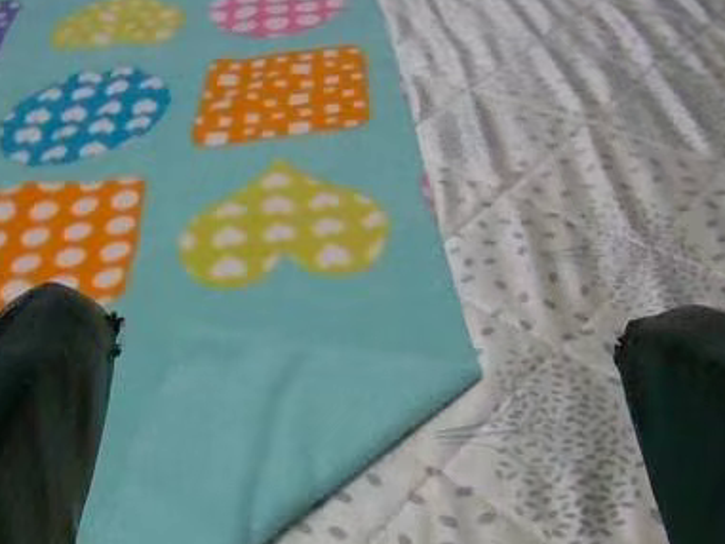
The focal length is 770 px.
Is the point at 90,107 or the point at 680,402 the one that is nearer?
the point at 680,402

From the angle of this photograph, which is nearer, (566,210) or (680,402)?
(680,402)

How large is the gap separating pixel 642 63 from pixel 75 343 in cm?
64.3

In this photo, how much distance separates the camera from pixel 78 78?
0.680 meters

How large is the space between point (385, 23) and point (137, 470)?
1.676 ft

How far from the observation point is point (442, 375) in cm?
40.5

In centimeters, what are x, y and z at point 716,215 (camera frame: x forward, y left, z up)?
(50.1, -21.9, 3.4)

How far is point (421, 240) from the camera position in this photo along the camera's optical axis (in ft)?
1.605

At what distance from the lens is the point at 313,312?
44.1 cm

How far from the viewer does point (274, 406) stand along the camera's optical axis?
15.14 inches

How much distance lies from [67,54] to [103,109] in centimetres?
12.0

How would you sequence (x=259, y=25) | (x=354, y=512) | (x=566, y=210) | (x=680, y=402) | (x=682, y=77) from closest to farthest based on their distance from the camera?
(x=680, y=402)
(x=354, y=512)
(x=566, y=210)
(x=682, y=77)
(x=259, y=25)

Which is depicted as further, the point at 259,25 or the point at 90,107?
the point at 259,25

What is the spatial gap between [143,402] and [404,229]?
19.8 cm

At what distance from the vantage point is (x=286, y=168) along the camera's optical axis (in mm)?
558

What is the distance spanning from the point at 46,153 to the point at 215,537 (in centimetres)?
38.3

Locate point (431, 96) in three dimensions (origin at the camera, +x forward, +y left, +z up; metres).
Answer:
(0.627, -0.053, 0.139)

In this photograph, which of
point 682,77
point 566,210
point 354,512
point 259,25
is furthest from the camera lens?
point 259,25

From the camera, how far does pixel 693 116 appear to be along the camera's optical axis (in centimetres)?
58.7

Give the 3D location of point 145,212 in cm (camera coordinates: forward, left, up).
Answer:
(52.6, 14.9, 4.1)

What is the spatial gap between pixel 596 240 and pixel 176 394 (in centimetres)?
26.9

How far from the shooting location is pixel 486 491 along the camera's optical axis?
356 mm

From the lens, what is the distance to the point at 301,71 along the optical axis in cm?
67.0
